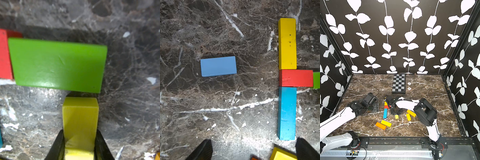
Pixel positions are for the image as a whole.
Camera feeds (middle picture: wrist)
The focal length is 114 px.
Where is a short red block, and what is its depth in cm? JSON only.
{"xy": [296, 78], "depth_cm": 20.9}
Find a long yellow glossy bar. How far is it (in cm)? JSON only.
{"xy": [287, 43], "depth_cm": 21.0}
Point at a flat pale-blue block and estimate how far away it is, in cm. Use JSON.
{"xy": [218, 66], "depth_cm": 19.9}
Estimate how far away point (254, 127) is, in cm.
21.5
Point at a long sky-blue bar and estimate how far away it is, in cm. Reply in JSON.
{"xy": [287, 113], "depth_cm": 20.6}
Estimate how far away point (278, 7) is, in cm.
22.6
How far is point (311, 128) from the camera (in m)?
0.224
